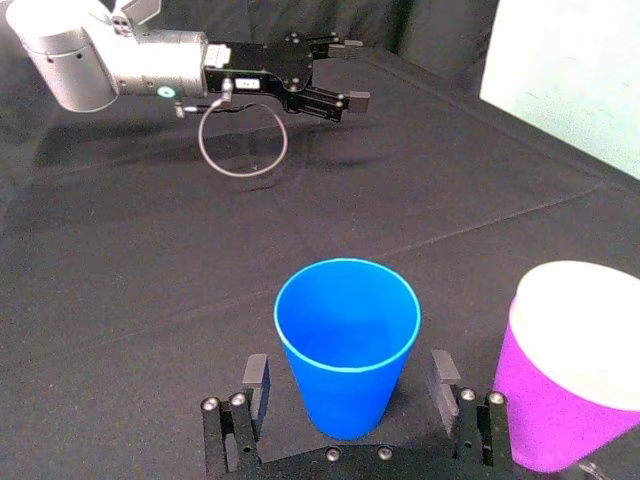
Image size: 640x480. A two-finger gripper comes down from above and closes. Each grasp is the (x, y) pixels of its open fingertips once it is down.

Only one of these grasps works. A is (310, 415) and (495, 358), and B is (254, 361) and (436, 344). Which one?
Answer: B

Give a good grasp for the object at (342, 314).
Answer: [[258, 344], [434, 350]]

